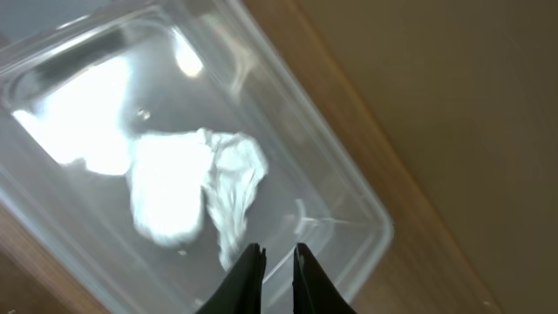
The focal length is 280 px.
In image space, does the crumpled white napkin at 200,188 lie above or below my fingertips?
above
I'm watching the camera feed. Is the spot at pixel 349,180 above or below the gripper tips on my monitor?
above
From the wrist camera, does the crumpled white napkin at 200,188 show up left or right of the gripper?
left
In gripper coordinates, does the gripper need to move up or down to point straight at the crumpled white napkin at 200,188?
down
